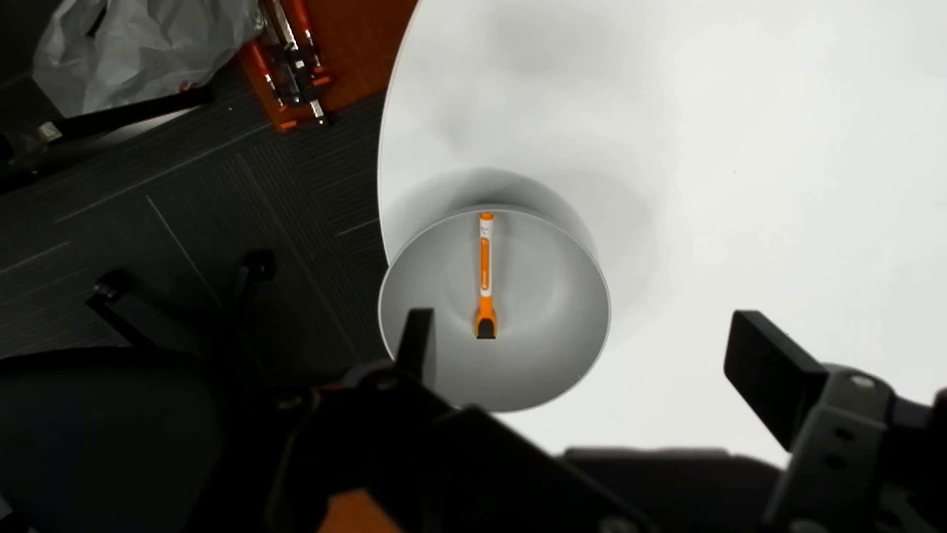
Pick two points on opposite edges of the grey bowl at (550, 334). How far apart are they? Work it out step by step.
Real span ≈ 16.7 cm
Edge pixels: (414, 239), (580, 378)
Span in pixels = √((580 - 414)² + (378 - 239)²) = 217 px
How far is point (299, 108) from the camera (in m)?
1.108
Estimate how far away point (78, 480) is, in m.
0.953
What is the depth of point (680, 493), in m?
0.086
